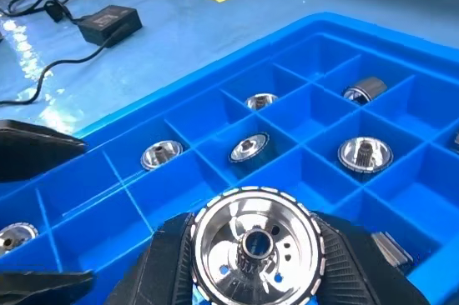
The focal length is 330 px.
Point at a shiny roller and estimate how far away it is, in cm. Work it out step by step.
Position in the image: (255, 255)
Endpoints: (192, 256), (323, 253)
Apparent size = sqrt((323 - 192)**2 + (256 - 253)**2) = 131 px
True size ~ 3.5 cm
Distance from the camera = focal length * true size / apparent size = 330 * 3.5 / 131 = 8.8 cm
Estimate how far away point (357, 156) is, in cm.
20.5
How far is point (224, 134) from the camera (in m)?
0.227
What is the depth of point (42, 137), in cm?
13.7
